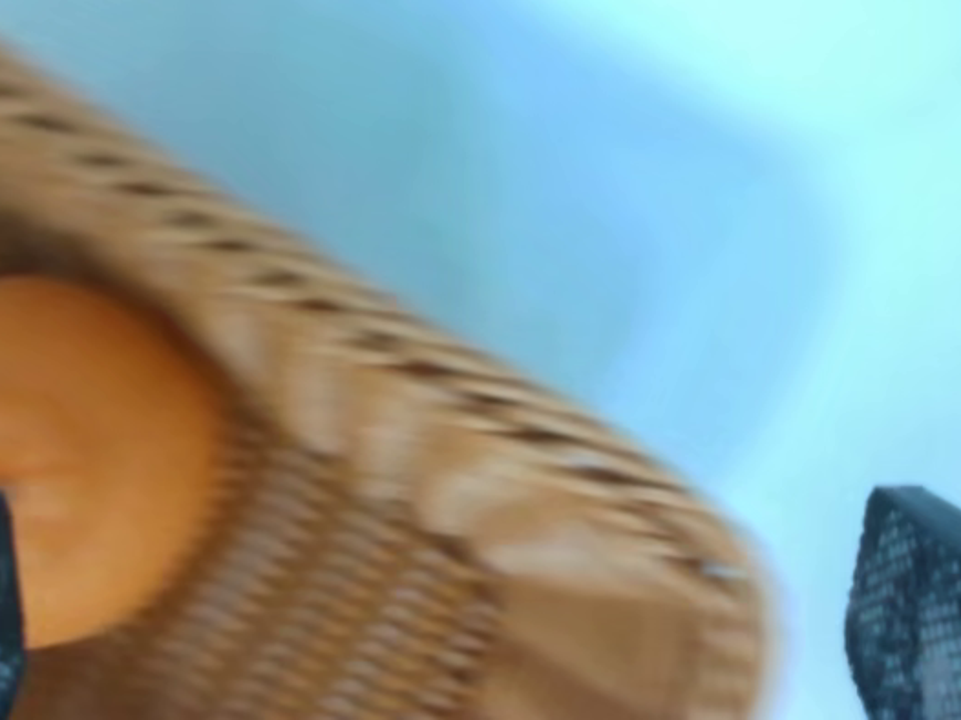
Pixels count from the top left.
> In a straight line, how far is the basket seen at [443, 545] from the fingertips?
It measures 168 mm.
